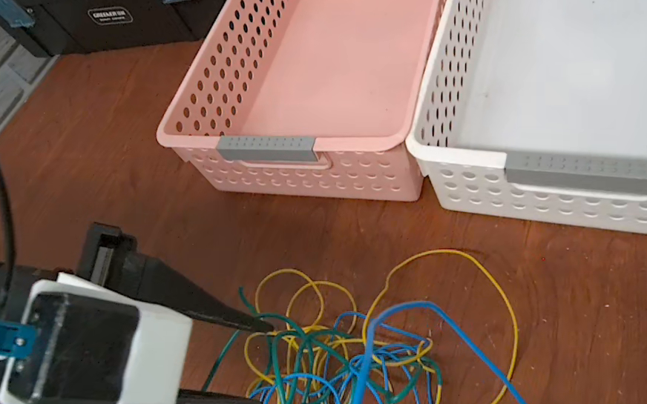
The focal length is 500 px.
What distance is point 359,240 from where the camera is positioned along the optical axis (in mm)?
383

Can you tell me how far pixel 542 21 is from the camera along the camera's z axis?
43.0 centimetres

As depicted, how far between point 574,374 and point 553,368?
12 mm

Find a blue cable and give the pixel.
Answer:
(358,396)

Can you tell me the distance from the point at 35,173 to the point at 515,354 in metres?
0.523

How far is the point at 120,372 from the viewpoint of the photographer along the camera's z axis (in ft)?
0.561

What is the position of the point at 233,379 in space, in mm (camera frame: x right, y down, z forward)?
(-62, 116, 361)

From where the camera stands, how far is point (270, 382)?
1.136 feet

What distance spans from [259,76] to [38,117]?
0.992 feet

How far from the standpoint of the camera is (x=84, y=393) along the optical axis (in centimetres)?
16.4

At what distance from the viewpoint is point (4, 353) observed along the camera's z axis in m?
0.155

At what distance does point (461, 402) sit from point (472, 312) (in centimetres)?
5.4

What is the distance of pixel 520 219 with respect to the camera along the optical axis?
0.345 m

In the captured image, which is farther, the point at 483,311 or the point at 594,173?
the point at 483,311

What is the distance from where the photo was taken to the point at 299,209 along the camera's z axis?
0.417 metres

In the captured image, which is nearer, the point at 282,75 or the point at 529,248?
the point at 529,248

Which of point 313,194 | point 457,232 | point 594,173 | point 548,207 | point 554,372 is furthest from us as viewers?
point 313,194

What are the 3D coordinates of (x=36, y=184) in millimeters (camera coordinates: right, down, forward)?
(-307, -19, 560)
